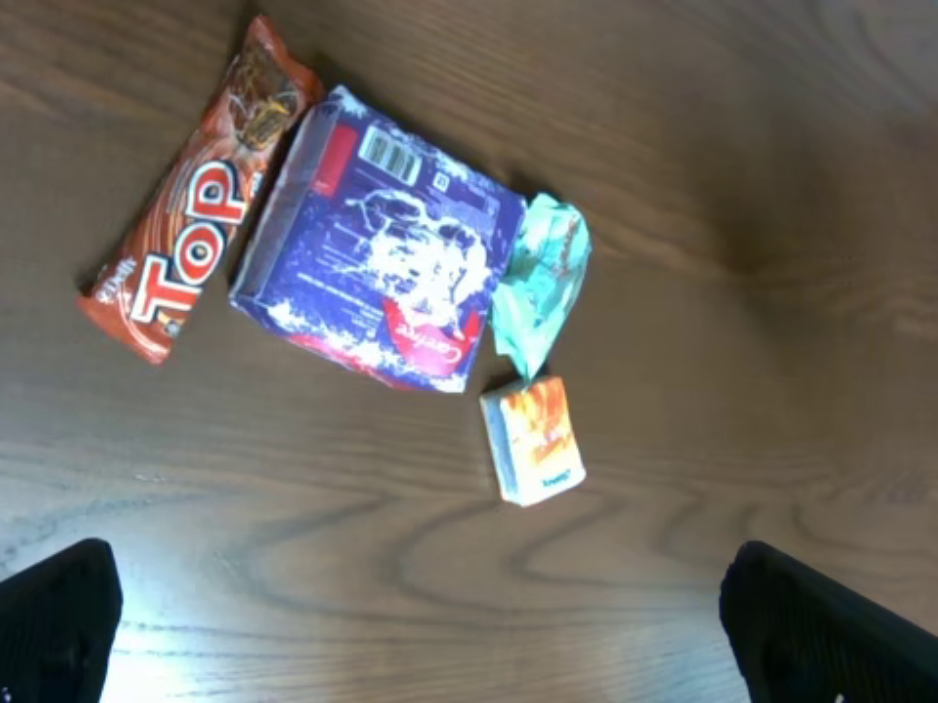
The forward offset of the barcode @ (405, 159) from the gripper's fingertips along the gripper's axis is 0.262m.
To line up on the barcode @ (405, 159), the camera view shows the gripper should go up.
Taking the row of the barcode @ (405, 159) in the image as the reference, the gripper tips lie below it.
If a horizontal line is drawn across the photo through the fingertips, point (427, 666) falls below it.
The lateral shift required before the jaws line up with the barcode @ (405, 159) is 0.007m to the left.
